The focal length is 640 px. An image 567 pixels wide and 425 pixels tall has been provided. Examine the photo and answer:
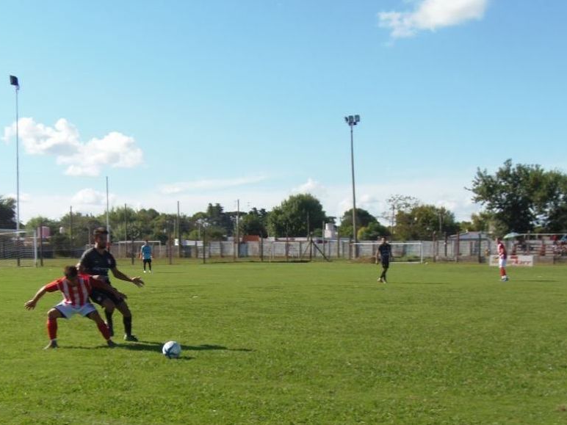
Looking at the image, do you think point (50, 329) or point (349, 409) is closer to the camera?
point (349, 409)

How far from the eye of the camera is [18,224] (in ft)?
202

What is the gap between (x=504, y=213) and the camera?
223ft

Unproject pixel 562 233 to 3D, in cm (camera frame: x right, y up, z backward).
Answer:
(2868, -211, -6524)

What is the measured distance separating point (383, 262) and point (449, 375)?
19078 mm

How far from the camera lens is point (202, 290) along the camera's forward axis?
74.2 ft

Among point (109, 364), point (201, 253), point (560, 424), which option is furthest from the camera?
point (201, 253)

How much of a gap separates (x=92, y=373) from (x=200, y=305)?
8.72m

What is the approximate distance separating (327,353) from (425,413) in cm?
330

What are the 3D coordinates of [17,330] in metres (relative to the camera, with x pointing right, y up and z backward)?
(-5.13, -2.28, -12.24)

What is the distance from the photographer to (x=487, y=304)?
17353 mm

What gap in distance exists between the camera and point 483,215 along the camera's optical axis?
71.2 metres

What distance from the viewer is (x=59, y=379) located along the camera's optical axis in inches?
311

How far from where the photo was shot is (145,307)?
1652 cm

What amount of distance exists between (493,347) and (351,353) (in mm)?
2394

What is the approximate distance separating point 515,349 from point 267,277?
890 inches

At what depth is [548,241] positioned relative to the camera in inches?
2125

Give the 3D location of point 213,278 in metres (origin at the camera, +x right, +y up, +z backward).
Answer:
(-3.39, -3.20, -30.71)

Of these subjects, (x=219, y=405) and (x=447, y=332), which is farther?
(x=447, y=332)

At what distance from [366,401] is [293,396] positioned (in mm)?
815

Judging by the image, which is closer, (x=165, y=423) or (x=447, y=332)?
(x=165, y=423)

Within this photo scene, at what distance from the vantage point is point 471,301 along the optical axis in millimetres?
18212

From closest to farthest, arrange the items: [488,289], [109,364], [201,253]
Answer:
[109,364], [488,289], [201,253]
